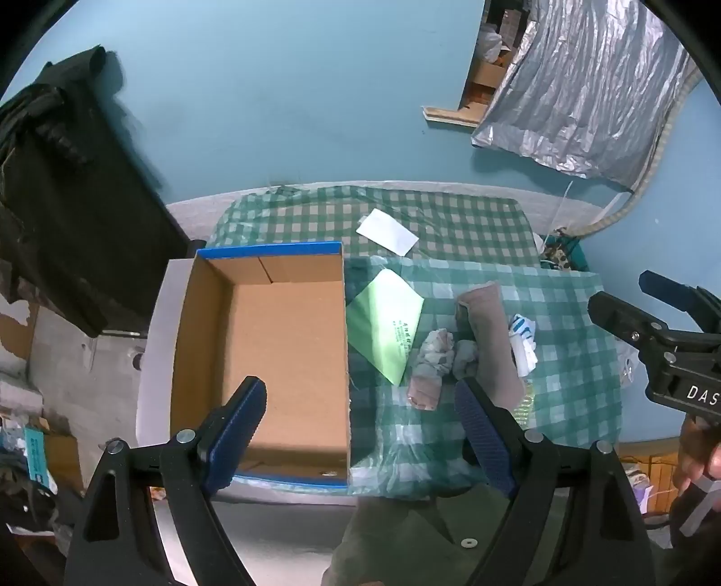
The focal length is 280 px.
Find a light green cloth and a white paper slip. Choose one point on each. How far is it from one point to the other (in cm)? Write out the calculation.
Light green cloth: pixel (381, 318), depth ≈ 43.7 cm
White paper slip: pixel (379, 226), depth ≈ 90.3 cm
Gap in the image plane ≈ 28.3 cm
Depth gap = 90.3 - 43.7 = 46.6 cm
Distance = √(gap in the image plane² + depth gap²) = √(28.3² + 46.6²) = 54.5 cm
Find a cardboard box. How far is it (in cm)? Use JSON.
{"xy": [236, 312], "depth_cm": 43.4}
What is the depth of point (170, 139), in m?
0.630
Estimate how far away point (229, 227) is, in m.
0.896
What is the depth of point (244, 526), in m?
0.743
